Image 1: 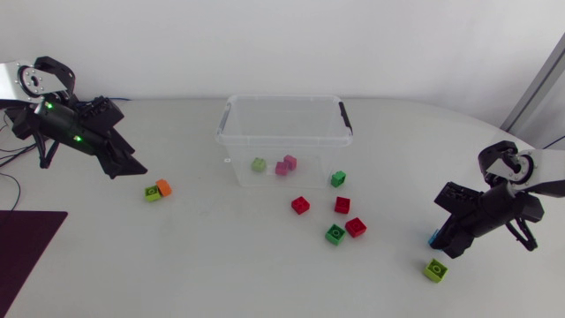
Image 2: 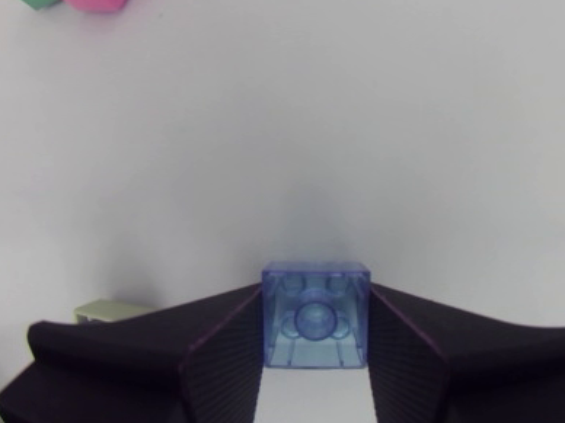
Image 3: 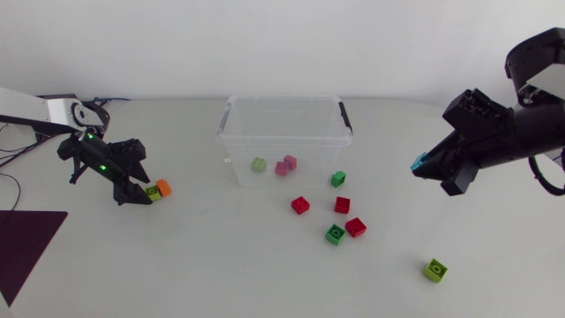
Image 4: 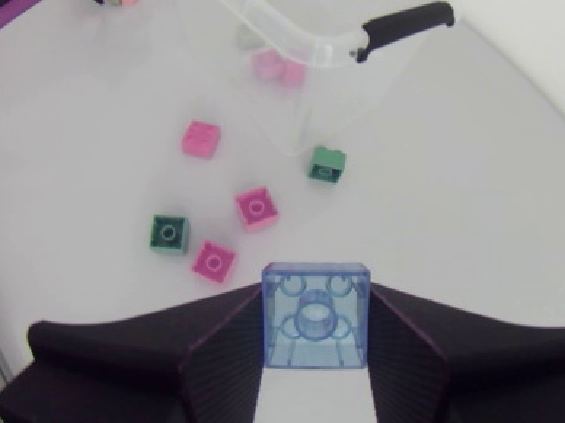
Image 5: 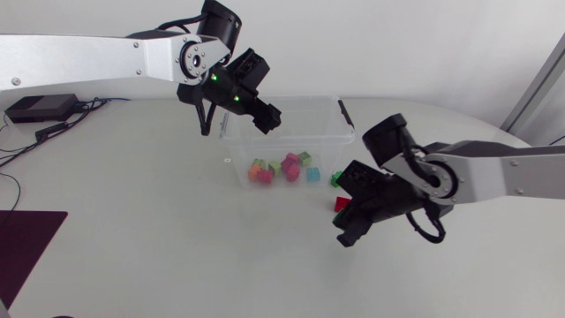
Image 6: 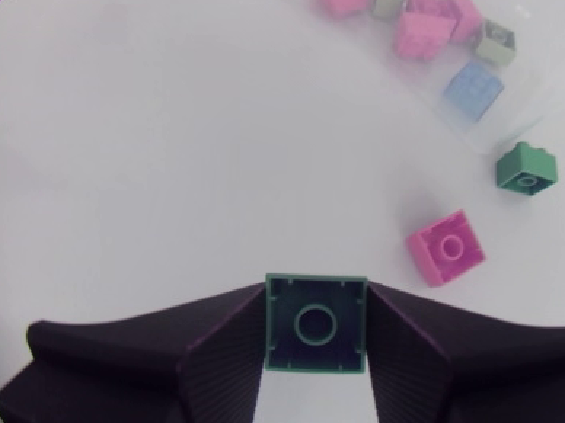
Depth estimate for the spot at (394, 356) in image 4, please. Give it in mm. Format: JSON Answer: {"estimate_mm": 66}
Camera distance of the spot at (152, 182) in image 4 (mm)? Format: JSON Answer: {"estimate_mm": 320}
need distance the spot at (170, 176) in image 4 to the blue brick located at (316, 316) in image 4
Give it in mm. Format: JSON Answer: {"estimate_mm": 269}
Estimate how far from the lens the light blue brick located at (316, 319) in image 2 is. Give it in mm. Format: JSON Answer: {"estimate_mm": 95}
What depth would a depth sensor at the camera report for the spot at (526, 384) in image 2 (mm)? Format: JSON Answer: {"estimate_mm": 35}
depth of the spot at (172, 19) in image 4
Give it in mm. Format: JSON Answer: {"estimate_mm": 419}
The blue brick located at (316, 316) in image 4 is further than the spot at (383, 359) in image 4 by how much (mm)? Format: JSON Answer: {"estimate_mm": 21}
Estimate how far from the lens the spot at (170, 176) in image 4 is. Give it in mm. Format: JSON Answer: {"estimate_mm": 325}
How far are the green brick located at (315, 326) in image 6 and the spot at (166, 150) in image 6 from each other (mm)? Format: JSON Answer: {"estimate_mm": 153}
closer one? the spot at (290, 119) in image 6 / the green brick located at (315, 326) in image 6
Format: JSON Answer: {"estimate": "green brick located at (315, 326) in image 6"}
